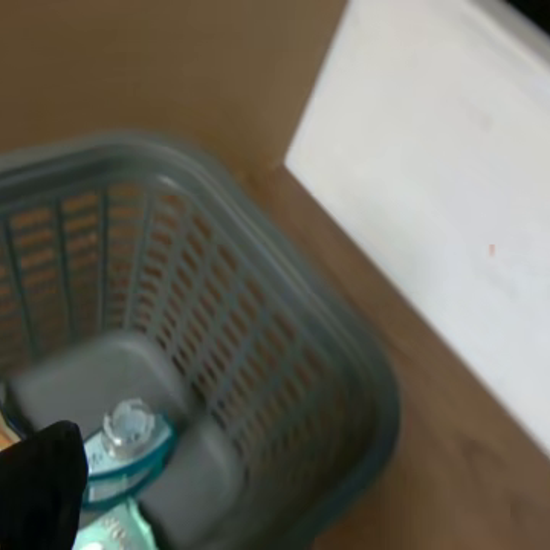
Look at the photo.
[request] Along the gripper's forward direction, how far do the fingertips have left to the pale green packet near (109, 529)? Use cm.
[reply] 20.2 centimeters in the pointing direction.
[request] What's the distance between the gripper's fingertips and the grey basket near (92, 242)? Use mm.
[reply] 374 millimeters from the fingertips.
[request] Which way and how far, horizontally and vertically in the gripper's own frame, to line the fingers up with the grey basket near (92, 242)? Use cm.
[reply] To center the grey basket near (92, 242) on the tool axis, the gripper moves 18.8 centimeters to the left and 8.4 centimeters down.
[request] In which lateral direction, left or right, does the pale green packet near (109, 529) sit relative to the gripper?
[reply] That's left.
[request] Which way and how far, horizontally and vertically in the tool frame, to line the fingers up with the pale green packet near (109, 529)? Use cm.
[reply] The gripper should go 17.2 centimeters to the left and 29.5 centimeters down.
